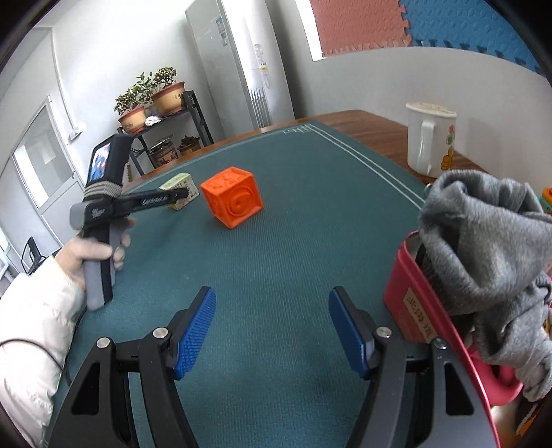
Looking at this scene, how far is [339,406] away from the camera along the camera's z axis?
0.319 ft

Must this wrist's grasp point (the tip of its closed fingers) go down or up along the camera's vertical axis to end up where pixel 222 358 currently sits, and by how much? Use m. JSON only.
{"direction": "down", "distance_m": 0.061}

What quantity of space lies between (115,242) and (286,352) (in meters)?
0.22

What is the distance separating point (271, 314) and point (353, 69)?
806 millimetres

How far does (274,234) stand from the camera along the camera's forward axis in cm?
23.5

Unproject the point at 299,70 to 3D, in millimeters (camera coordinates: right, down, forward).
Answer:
(179, -1035, 1035)

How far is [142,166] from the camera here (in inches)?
62.61

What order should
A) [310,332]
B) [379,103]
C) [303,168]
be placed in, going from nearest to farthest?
[310,332]
[303,168]
[379,103]

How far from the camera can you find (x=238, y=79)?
977 millimetres

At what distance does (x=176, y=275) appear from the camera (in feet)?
0.74

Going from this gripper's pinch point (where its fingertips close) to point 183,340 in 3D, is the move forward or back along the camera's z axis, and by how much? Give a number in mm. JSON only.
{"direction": "back", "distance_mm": 57}

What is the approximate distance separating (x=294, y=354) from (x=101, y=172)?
0.26 m

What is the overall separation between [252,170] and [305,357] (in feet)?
1.09

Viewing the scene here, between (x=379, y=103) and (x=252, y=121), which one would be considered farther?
(x=252, y=121)

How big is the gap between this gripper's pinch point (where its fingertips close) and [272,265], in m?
0.07

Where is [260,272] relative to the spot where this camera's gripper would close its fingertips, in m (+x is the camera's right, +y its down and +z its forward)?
(-0.011, 0.000, 0.071)

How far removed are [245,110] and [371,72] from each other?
2.798 feet

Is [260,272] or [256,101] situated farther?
[256,101]

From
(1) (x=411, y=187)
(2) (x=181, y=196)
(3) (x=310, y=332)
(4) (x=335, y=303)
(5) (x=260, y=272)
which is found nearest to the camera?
(4) (x=335, y=303)

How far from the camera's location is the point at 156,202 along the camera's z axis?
23.6 centimetres

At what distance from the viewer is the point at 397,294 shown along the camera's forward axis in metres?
0.12

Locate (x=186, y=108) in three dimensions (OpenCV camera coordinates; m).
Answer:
(-0.578, -0.864, 1.184)

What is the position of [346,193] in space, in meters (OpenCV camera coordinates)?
(0.098, -0.053, 0.259)

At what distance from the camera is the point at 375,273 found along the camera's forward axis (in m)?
0.17

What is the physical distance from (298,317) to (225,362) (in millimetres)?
68

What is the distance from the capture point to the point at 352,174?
0.29 meters

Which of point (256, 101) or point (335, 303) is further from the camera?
point (256, 101)
